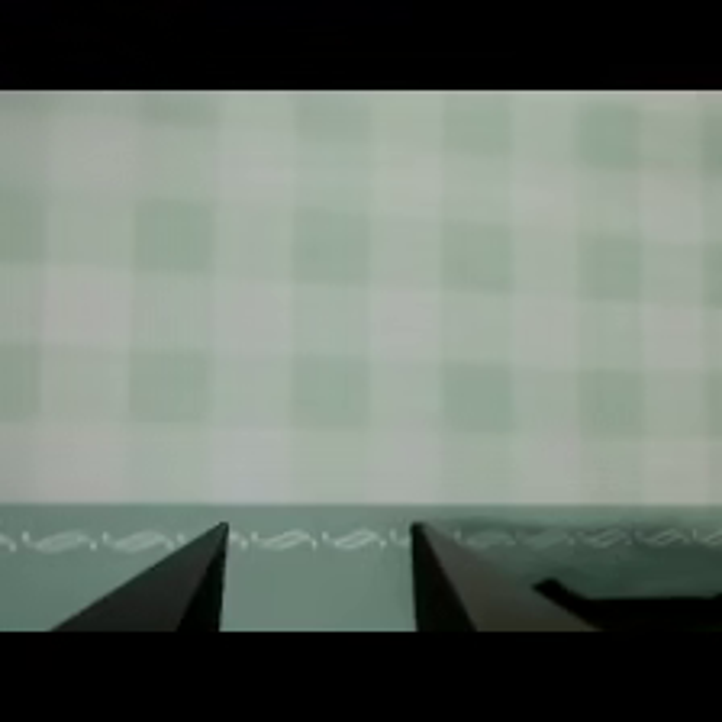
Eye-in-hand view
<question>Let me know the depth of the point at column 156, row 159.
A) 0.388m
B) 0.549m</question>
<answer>A) 0.388m</answer>
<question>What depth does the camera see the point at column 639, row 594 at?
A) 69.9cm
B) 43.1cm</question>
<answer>B) 43.1cm</answer>
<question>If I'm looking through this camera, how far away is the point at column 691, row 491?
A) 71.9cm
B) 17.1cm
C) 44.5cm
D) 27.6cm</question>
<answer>C) 44.5cm</answer>
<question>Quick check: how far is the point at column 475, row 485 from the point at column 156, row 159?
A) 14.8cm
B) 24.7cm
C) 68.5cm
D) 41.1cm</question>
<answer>B) 24.7cm</answer>
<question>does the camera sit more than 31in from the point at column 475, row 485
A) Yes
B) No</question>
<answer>B) No</answer>
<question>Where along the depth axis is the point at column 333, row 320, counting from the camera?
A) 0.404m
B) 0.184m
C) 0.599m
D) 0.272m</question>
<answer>A) 0.404m</answer>
